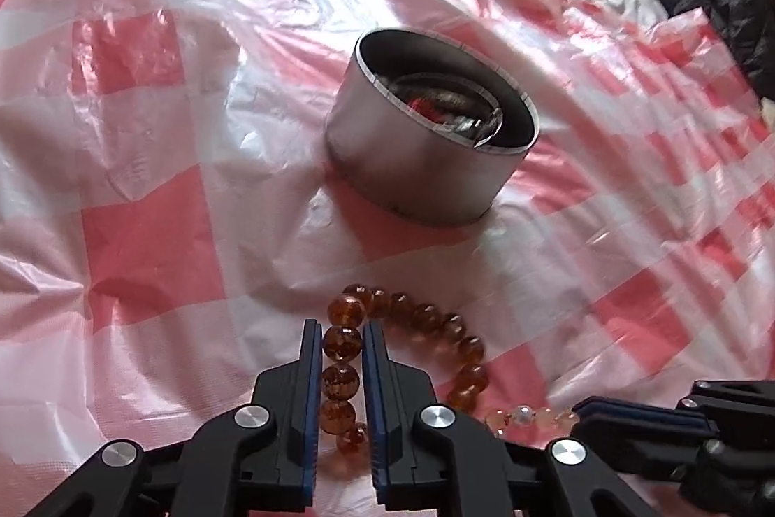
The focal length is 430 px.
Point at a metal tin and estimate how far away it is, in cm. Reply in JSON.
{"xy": [395, 155], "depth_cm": 17.5}
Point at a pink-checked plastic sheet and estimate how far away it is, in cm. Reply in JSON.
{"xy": [65, 206], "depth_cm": 15.0}
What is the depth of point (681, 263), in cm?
21.9
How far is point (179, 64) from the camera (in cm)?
19.1
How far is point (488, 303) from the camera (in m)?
0.174
